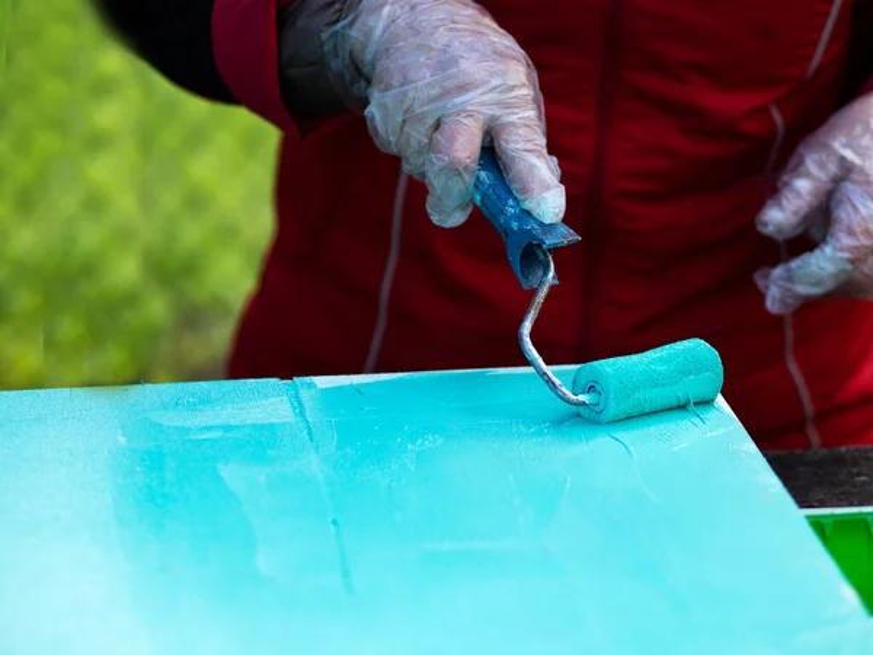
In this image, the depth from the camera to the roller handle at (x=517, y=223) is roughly 1.075 metres.
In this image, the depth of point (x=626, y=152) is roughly 1.265 metres.
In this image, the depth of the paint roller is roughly 1.081 metres.
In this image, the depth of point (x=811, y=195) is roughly 1.250 metres.
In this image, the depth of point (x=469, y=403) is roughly 1.099 metres.
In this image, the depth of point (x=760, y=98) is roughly 1.273 metres.
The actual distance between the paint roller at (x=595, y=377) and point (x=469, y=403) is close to 0.070 metres.
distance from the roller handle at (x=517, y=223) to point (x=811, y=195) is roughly 0.257 metres
